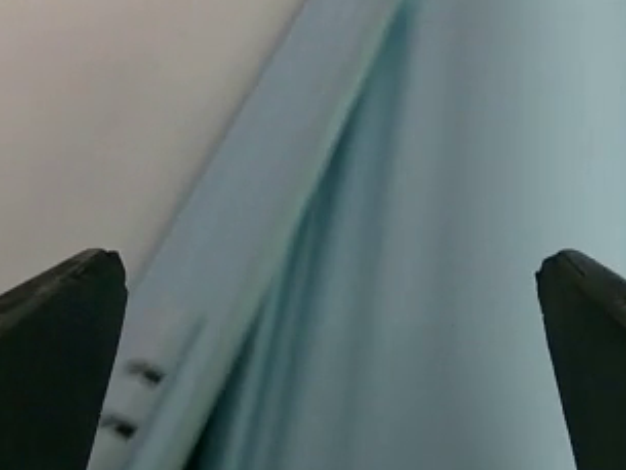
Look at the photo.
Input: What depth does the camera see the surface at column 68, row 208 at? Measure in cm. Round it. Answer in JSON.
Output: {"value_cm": 34}
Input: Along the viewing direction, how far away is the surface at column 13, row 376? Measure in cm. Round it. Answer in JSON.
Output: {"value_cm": 11}
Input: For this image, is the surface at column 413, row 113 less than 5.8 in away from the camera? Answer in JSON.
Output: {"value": false}
